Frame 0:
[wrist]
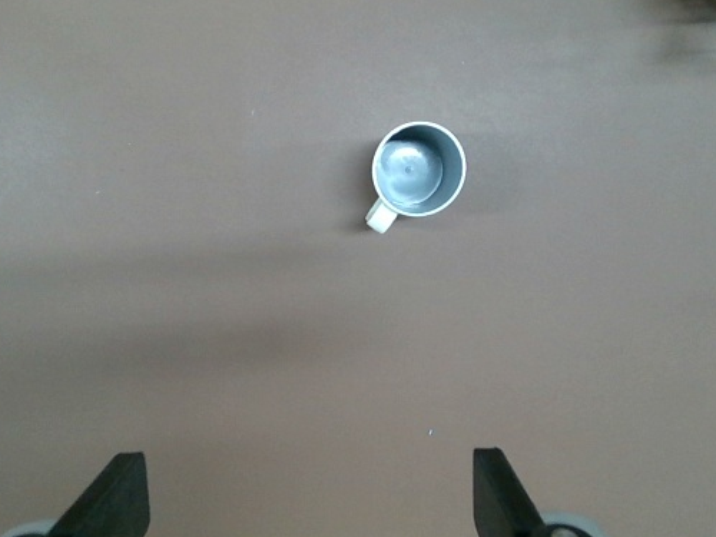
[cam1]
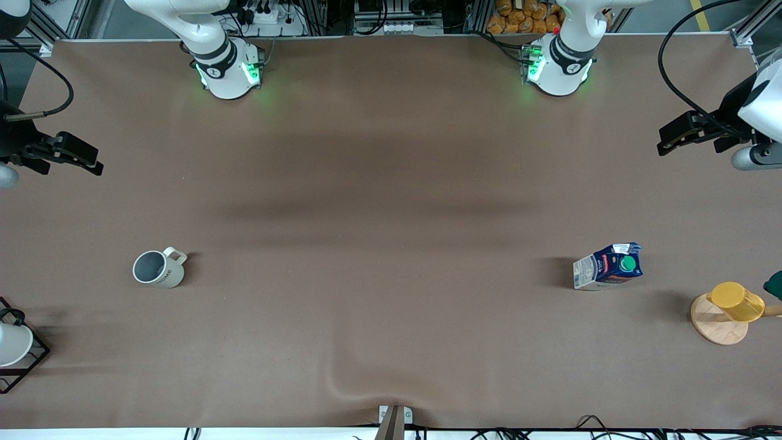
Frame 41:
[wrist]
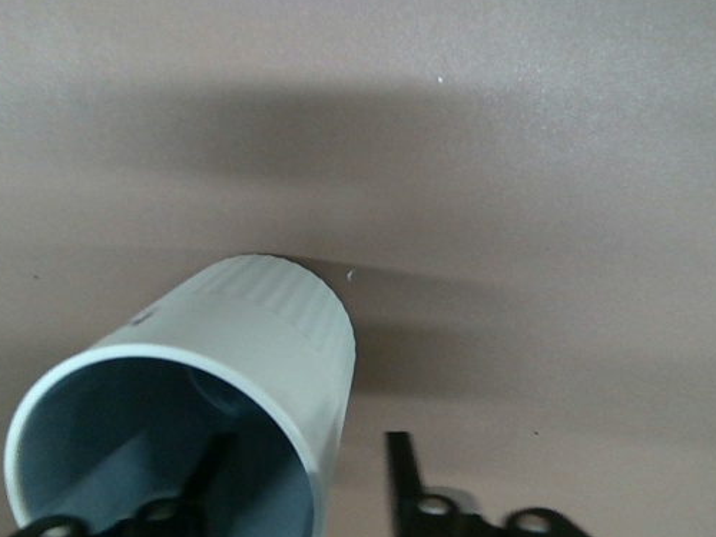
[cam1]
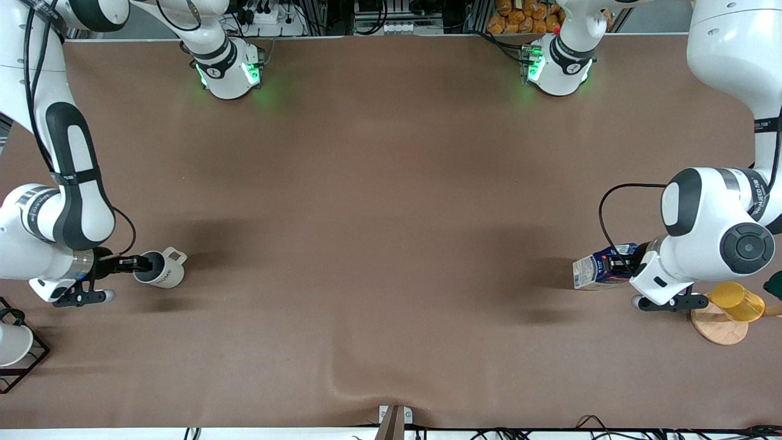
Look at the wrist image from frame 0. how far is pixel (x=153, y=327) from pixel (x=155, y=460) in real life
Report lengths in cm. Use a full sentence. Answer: The 3D distance between pixel (x=155, y=460) and pixel (x=153, y=327) comes to 16.1 cm.
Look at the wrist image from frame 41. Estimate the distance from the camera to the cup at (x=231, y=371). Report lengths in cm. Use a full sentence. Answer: Along the camera's viewing axis, the cup at (x=231, y=371) is 13.2 cm out.
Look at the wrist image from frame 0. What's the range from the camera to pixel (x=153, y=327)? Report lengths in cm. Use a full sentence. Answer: The z-distance from the camera to pixel (x=153, y=327) is 61.8 cm.
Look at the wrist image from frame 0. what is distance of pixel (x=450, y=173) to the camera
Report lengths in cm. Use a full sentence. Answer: Along the camera's viewing axis, pixel (x=450, y=173) is 56.1 cm out.
